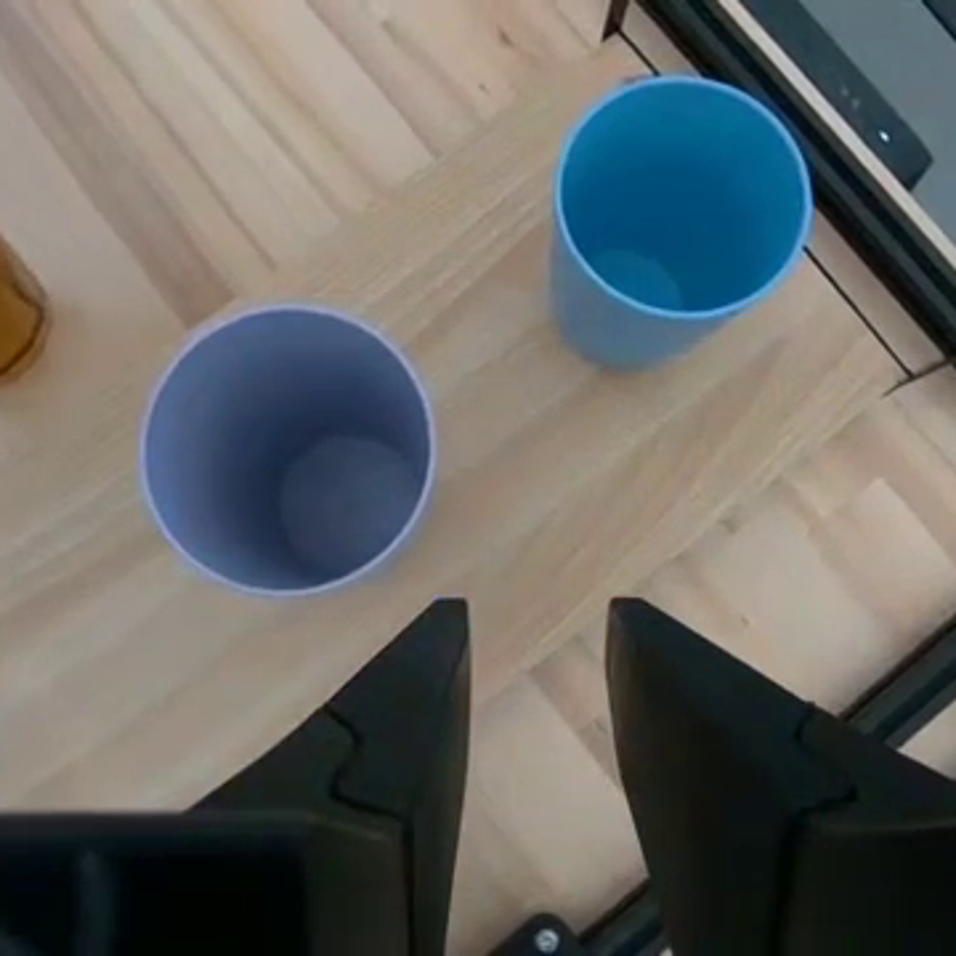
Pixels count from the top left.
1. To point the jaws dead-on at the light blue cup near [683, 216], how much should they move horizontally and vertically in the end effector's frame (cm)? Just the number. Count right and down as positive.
7.0, -3.7
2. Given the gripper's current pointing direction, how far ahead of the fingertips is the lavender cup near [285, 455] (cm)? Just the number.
22.5
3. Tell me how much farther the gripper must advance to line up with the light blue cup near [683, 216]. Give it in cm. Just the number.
24.6
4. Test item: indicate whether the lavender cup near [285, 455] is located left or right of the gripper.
left
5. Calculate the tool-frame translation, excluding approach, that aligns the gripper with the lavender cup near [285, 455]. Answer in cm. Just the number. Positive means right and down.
-8.4, 5.2
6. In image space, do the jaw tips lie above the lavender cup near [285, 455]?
no
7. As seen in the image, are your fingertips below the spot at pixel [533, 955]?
no
